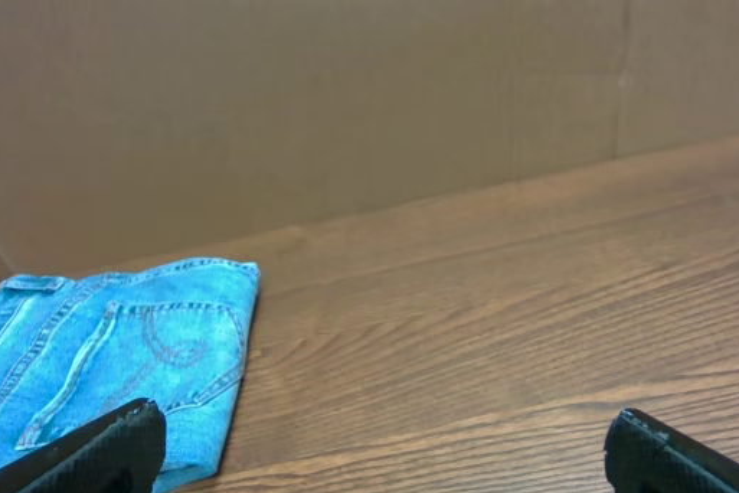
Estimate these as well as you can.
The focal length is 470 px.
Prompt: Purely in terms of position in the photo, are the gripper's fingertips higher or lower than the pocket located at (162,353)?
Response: Lower.

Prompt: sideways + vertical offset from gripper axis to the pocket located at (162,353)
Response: 17.3 cm to the left; 14.9 cm down.

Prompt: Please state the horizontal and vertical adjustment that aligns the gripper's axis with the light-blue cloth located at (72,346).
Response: 25.0 cm to the left; 15.1 cm down.

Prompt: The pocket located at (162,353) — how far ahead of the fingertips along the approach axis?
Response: 21.7 cm.

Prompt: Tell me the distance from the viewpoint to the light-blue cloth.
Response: 36.8 cm.

